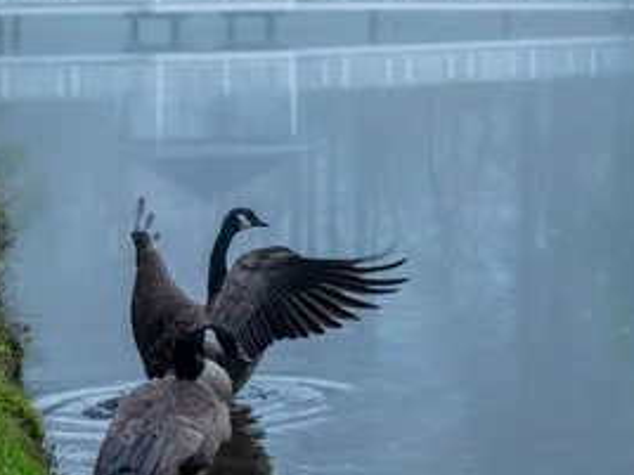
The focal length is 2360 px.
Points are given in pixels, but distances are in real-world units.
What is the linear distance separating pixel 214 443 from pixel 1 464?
5.55 feet

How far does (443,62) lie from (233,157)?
18984mm

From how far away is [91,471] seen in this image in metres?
9.38

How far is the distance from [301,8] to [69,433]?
41.5m

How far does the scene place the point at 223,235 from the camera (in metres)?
11.0

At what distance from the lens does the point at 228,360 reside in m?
10.3

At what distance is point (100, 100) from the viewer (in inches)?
1246

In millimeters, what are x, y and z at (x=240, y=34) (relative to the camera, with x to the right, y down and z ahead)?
(-2019, -5352, 62360)

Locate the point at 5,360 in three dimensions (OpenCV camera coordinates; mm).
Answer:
(-1372, 543, 10561)

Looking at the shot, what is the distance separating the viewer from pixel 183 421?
9193mm

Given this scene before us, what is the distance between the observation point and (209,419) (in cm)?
937

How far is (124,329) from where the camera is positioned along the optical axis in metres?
12.8

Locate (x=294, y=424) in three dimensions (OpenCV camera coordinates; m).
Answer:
(-0.10, 0.82, 10.43)

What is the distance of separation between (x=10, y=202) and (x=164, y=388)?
371 inches

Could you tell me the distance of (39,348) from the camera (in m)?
12.1

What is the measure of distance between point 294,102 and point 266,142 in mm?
6245

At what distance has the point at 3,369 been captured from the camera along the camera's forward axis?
10238 millimetres
